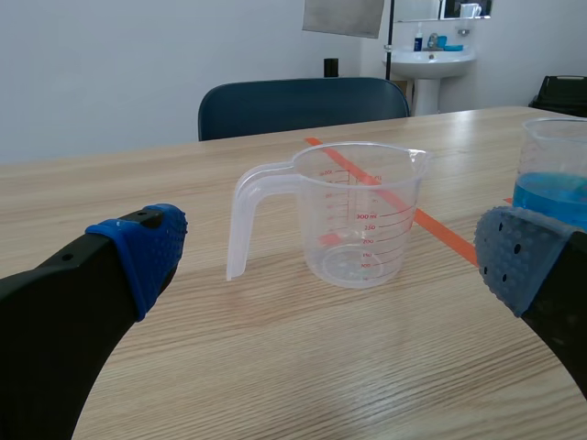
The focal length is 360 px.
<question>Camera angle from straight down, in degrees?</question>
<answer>62°</answer>
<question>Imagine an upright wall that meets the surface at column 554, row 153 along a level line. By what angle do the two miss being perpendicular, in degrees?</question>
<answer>89°</answer>
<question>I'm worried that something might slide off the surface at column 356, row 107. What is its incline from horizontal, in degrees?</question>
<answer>52°</answer>
